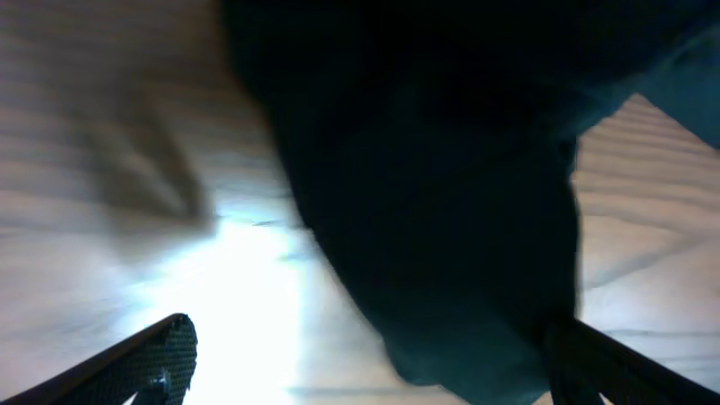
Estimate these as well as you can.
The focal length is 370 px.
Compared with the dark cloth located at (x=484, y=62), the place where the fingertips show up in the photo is lower.
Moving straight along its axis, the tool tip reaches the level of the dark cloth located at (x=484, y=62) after 6 centimetres.
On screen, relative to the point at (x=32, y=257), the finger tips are lower.
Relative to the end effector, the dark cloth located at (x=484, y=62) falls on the right.
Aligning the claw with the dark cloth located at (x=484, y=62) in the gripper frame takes 4 centimetres to the right and 6 centimetres up.
